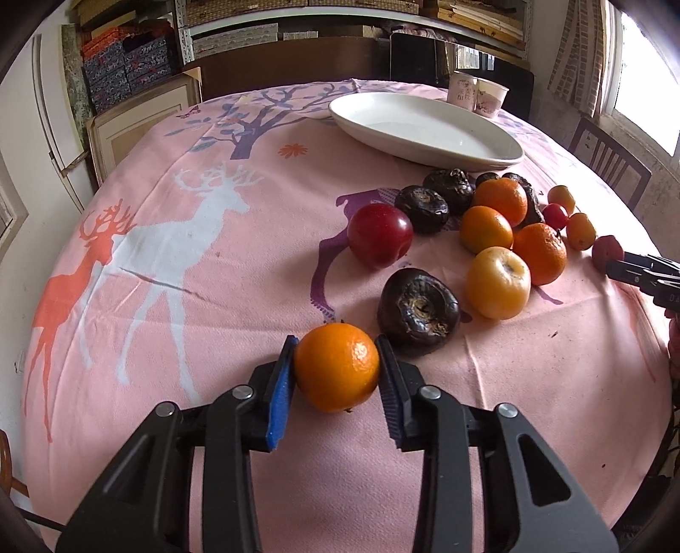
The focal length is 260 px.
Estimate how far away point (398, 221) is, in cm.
14.2
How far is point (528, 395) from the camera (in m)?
0.102
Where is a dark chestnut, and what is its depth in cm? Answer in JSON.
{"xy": [419, 312], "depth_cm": 12.2}
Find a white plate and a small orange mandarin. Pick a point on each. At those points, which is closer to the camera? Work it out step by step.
White plate: at (435, 133), depth ≈ 30.2 cm
Small orange mandarin: at (336, 360), depth ≈ 9.4 cm
Comparison: 9.4 < 30.2
Closer: small orange mandarin
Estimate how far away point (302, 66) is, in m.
0.883
